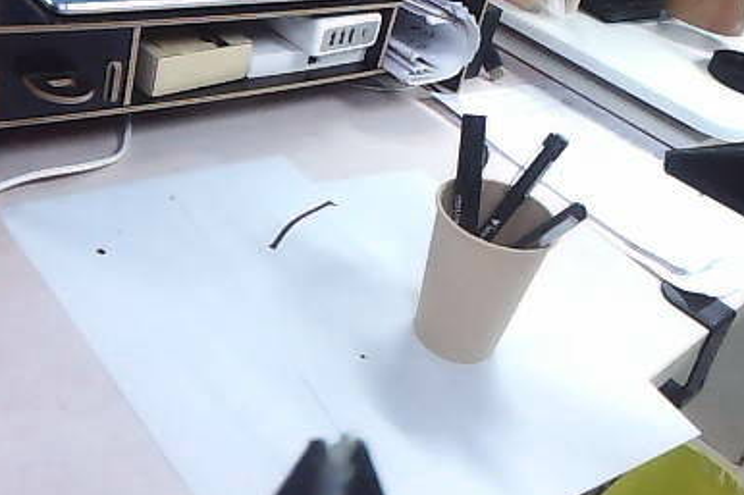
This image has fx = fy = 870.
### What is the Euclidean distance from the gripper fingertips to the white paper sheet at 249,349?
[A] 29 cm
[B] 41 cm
[B] 41 cm

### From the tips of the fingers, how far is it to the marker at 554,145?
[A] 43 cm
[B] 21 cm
[A] 43 cm

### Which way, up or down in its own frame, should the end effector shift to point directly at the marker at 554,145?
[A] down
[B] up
[A] down

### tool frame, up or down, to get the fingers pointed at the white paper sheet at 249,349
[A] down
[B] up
[A] down

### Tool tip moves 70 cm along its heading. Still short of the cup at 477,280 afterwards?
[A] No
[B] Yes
[A] No

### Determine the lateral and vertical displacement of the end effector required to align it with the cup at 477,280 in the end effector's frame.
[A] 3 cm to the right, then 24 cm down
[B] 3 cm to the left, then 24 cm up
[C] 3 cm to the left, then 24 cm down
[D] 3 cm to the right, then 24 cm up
[A] 3 cm to the right, then 24 cm down

